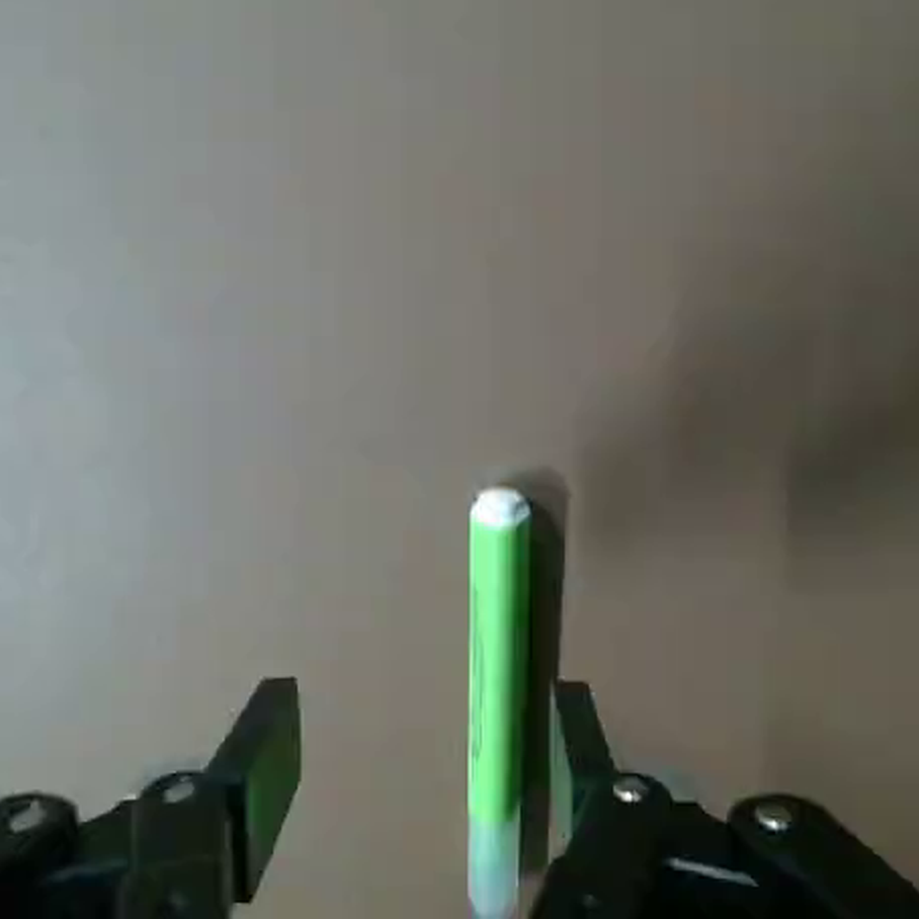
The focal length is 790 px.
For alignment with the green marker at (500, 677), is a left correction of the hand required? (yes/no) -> No
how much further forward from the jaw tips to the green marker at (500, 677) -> 5.4 cm
